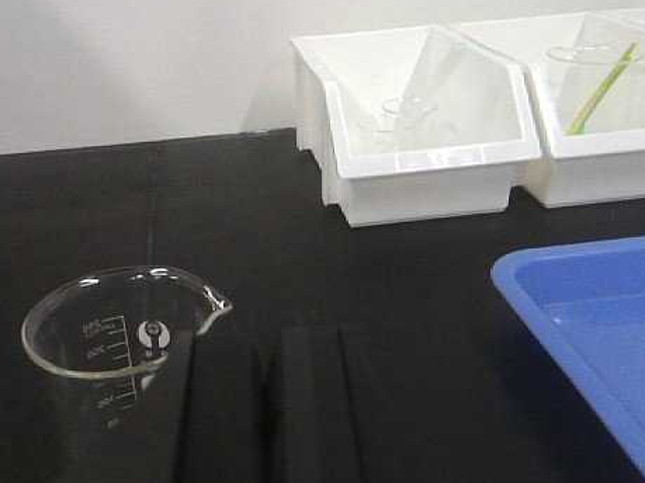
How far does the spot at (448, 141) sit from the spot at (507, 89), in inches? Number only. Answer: 3.6
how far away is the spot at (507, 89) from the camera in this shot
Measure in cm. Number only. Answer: 54.2
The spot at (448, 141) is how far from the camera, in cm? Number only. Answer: 62.4
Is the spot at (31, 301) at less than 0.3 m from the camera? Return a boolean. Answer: False
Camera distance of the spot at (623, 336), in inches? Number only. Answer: 16.6
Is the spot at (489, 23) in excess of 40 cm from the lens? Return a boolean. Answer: True
